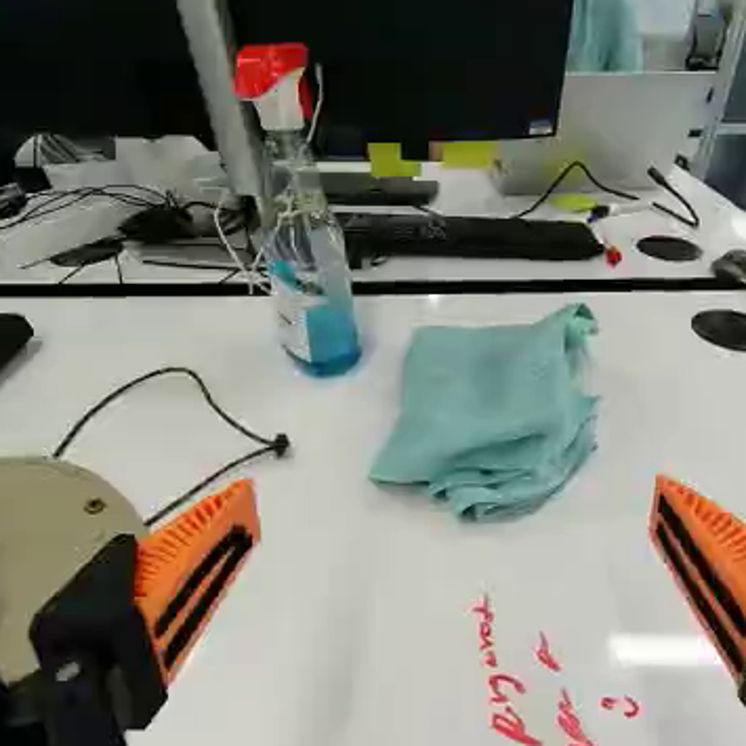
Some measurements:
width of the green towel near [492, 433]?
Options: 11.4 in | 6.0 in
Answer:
6.0 in
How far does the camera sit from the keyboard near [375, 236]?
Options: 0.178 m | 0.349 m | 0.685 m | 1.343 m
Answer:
0.685 m
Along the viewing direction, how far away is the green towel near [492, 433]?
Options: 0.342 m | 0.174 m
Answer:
0.342 m
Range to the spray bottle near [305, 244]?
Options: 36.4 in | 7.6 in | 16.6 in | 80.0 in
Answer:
16.6 in
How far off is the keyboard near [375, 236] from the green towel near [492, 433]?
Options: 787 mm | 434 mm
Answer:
434 mm
